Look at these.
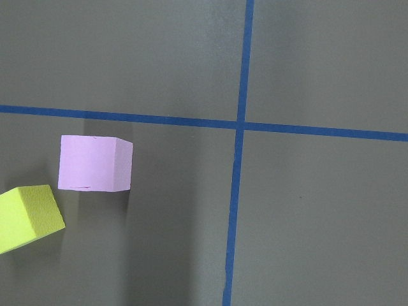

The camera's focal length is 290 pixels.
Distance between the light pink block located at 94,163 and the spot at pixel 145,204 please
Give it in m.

0.091 metres.

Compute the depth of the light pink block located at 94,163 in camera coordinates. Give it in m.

0.321 metres.

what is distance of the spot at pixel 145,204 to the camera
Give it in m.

0.377 metres.

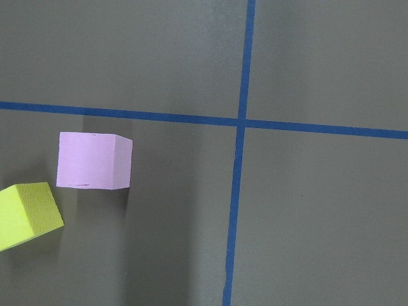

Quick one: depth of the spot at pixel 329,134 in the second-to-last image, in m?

0.370 metres.

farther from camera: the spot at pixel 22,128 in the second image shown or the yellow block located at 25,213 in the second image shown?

The spot at pixel 22,128 in the second image shown.

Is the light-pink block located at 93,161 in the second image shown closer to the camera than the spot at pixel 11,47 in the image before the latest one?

Yes.

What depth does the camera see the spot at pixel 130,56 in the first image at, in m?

0.389 metres.

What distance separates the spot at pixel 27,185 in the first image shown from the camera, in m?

0.387 metres.

